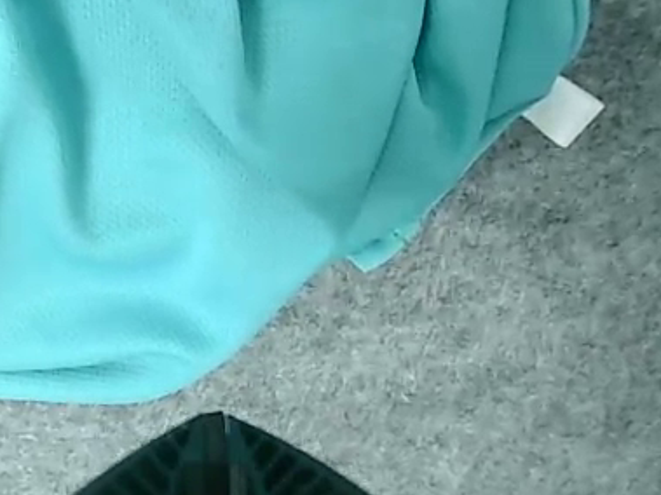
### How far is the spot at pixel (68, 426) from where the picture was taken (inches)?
8.2 inches

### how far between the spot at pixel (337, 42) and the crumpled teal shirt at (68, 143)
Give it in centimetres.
5.9 centimetres

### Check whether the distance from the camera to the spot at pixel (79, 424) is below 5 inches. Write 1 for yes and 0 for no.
0

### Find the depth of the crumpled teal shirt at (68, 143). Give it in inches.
6.4 inches

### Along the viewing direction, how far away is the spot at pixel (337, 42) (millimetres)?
158 millimetres

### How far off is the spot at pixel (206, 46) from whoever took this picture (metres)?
0.147 metres

